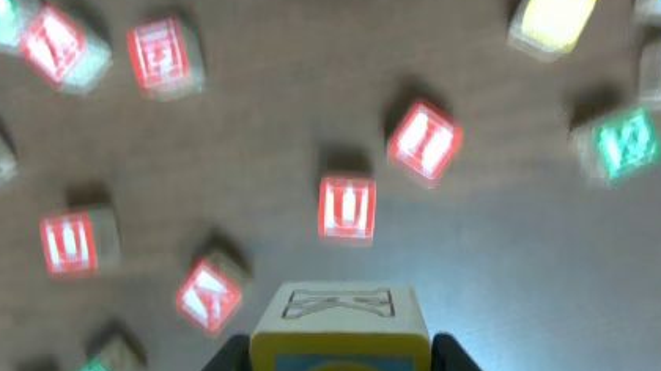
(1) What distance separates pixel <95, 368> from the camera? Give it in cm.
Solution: 29.5
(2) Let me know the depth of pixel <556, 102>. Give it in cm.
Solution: 29.4
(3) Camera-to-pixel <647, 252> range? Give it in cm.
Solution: 29.8
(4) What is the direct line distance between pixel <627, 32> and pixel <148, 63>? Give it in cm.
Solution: 26.8
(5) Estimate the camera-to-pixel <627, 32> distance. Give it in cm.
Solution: 28.8
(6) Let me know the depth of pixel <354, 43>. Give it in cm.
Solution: 29.9
